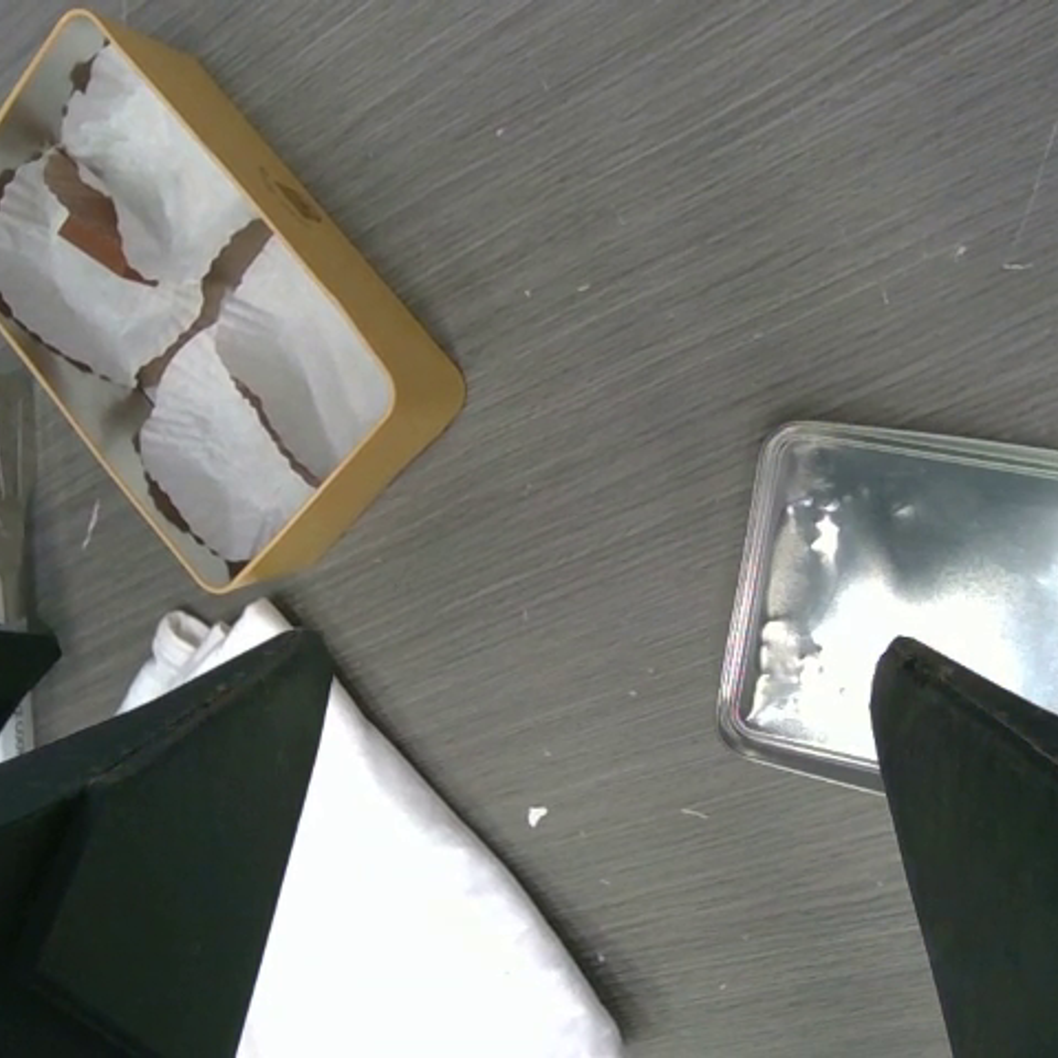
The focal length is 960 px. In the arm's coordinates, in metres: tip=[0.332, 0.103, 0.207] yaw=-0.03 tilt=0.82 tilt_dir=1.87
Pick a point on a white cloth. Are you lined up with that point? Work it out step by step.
White cloth: at (417, 968)
Where the gripper would land if lowered vertically: (784, 533)
Error right in the picture ≈ -0.141 m
Error up in the picture ≈ -0.179 m
Picture right, in the arm's axes = (cos(yaw), sin(yaw)) = (cos(-0.03), sin(-0.03)) = (1.000, -0.030)
Picture up, in the arm's axes = (-sin(yaw), cos(yaw)) = (0.030, 1.000)
Move = error right · picture right + error up · picture up = -0.141 · (1.000, -0.030) + (-0.179) · (0.030, 1.000) = (-0.146, -0.175) m
New position = tip + move = (0.332, 0.103) + (-0.146, -0.175) = (0.186, -0.072) m
Distance to move = √((-0.146)² + (-0.175)²) = 0.228 m
Lined up (within 0.02 m)? 0.228 ≥ 0.02, so no
